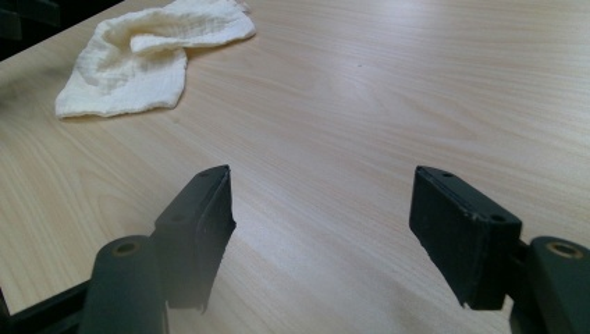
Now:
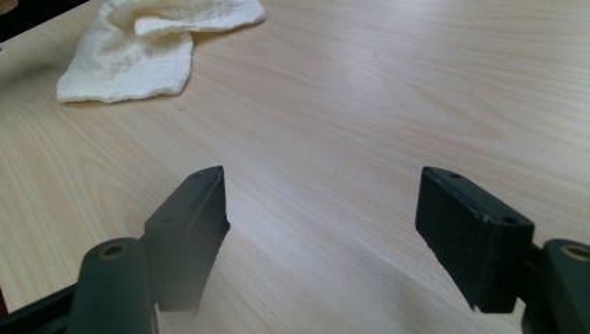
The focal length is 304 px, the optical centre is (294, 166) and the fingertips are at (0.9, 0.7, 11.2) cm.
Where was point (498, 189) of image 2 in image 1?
[485, 189]
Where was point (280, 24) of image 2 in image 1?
[269, 38]
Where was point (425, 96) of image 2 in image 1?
[406, 102]
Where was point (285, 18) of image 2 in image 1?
[275, 33]
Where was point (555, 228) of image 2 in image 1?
[542, 226]
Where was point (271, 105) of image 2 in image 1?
[262, 114]
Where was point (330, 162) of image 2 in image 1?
[318, 166]
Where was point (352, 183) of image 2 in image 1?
[339, 184]
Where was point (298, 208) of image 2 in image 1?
[289, 209]
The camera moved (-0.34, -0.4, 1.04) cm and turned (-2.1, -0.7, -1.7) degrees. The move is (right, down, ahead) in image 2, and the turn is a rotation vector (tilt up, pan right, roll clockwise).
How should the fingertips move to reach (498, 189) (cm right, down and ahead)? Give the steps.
Match in image 1: (485, 189)
Lens distortion: small
Without the rotation = (485, 189) rotated by (2.1, 0.7, 1.7) degrees = (489, 184)
Parallax in x = 489 - 498 = -9 px, too small to triangulate
Estimated depth ≈ 15.0 cm
Right of the camera = (x - centre x) × depth / focal length = (498 - 294) × 15.0 / 304 = 10.1 cm
Down from the camera = (y - centre y) × depth / focal length = (189 - 166) × 15.0 / 304 = 1.1 cm
Offset = (right, down, depth) - fingertips = (10.1, 1.1, 15.0) - (0.9, 0.7, 11.2) = (9.2, 0.4, 3.8) cm
Between the fingers? no
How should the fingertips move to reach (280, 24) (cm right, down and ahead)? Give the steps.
Match in image 1: (269, 38)
Lens distortion: small
Without the rotation = (269, 38) rotated by (2.1, 0.7, 1.7) degrees = (276, 24)
Parallax in x = 276 - 280 = -4 px, too small to triangulate
Estimated depth ≈ 30.8 cm
Right of the camera = (x - centre x) × depth / focal length = (280 - 294) × 30.8 / 304 = -1.4 cm
Down from the camera = (y - centre y) × depth / focal length = (24 - 166) × 30.8 / 304 = -14.4 cm
Offset = (right, down, depth) - fingertips = (-1.4, -14.4, 30.8) - (0.9, 0.7, 11.2) = (-2.3, -15.1, 19.6) cm
Between the fingers? no
